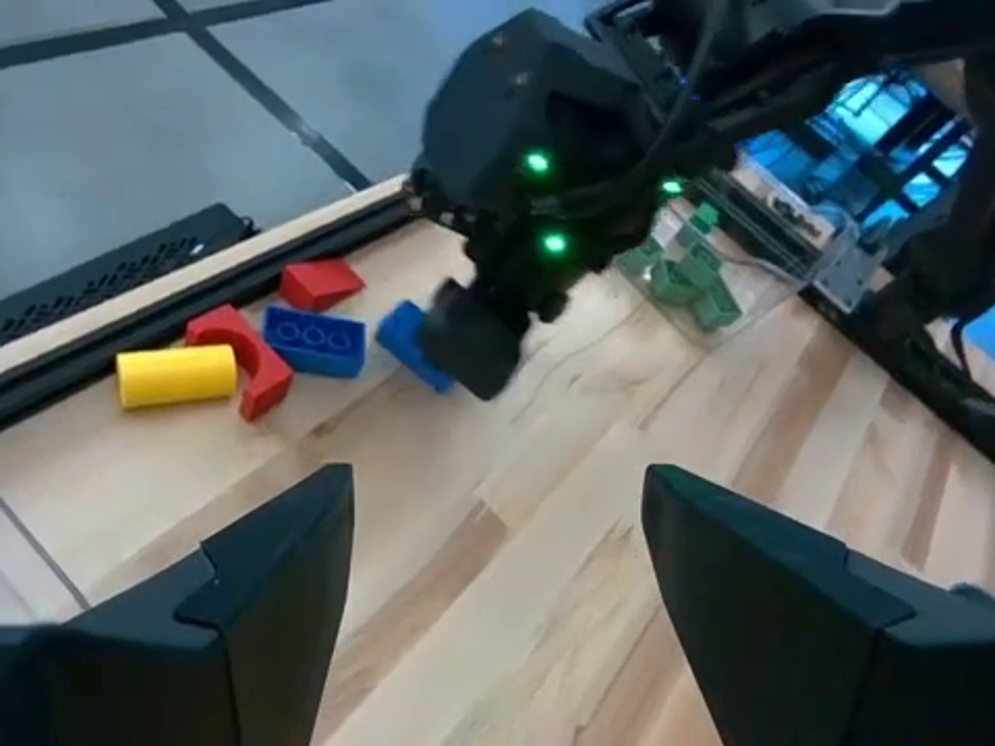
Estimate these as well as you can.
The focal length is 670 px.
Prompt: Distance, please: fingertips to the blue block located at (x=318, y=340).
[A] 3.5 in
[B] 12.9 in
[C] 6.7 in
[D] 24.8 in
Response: [B]

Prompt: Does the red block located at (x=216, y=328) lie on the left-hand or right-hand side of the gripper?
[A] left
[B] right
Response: [A]

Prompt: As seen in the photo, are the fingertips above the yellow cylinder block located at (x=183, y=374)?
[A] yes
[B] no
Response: [B]

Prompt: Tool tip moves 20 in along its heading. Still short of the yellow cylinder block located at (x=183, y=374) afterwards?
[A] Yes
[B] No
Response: [B]

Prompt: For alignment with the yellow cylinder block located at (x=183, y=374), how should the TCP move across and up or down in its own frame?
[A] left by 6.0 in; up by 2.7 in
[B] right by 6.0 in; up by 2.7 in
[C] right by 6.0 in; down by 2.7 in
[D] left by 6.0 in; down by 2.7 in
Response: [D]

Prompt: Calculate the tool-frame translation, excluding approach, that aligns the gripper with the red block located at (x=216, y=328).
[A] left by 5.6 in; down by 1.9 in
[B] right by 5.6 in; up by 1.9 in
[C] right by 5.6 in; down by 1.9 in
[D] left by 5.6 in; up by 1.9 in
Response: [A]

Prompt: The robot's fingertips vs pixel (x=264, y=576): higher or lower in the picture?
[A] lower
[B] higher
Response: [B]

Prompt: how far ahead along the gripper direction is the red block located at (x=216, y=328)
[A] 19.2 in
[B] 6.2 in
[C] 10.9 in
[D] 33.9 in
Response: [C]

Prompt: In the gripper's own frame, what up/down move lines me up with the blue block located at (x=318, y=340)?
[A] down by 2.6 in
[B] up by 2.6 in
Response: [A]

